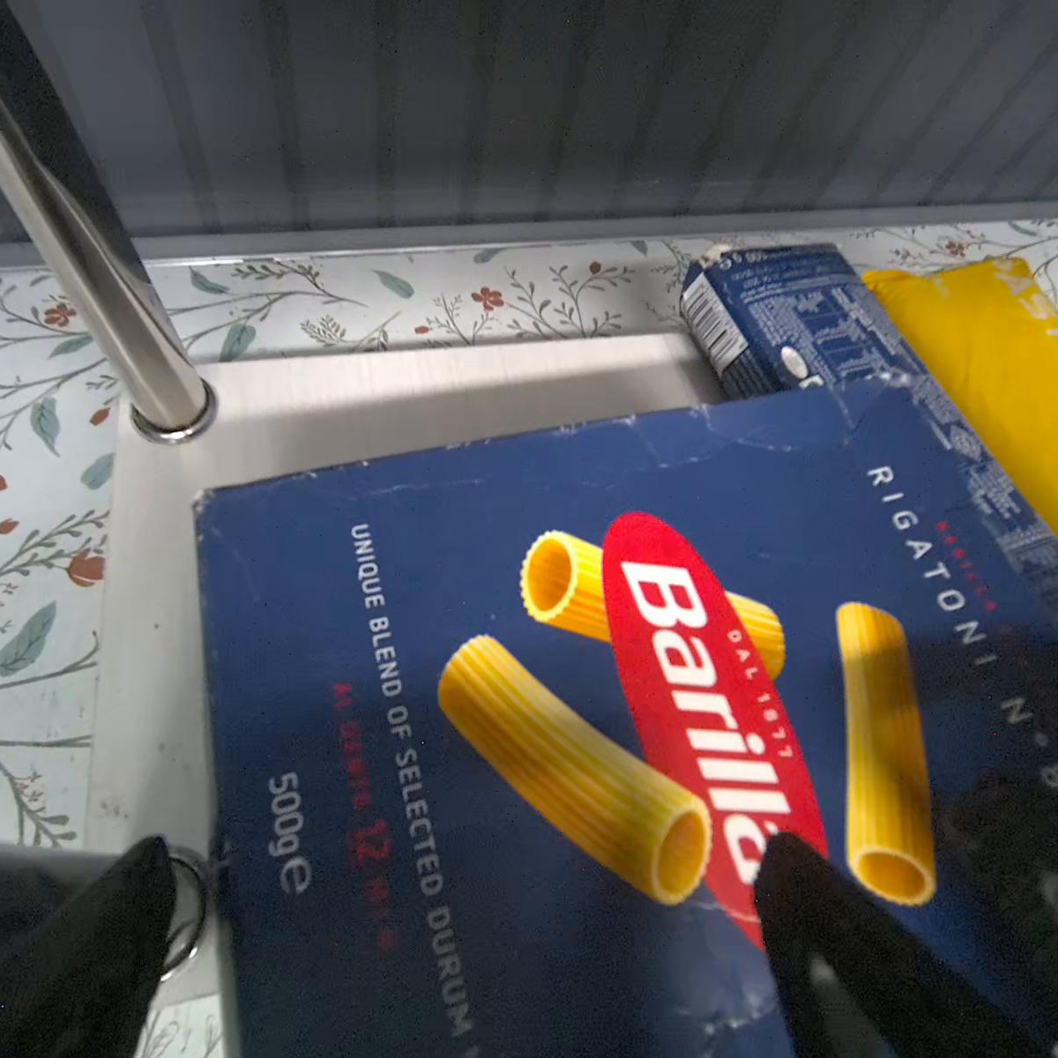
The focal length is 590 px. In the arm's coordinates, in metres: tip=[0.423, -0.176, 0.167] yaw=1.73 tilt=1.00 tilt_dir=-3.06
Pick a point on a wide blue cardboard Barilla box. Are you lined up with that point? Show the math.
Wide blue cardboard Barilla box: pixel (534, 689)
Going straight down, the gripper lands at: (458, 866)
Gap right in the picture: about 0.016 m
Gap up in the picture: about 0.029 m
Picture right, in the arm's axes = (cos(yaw), sin(yaw)) = (cos(1.73), sin(1.73)) = (-0.159, 0.987)
Picture up, in the arm's axes = (-sin(yaw), cos(yaw)) = (-0.987, -0.159)
Move = gap right * picture right + gap up * picture up = 0.016 * (-0.159, 0.987) + 0.029 * (-0.987, -0.159) = (-0.031, 0.011) m
New position = tip + move = (0.423, -0.176) + (-0.031, 0.011) = (0.392, -0.165) m
Distance to move = sqrt((-0.031)^2 + 0.011^2) = 0.033 m
Lined up (within 0.02 m)? 0.033 >= 0.02, so no
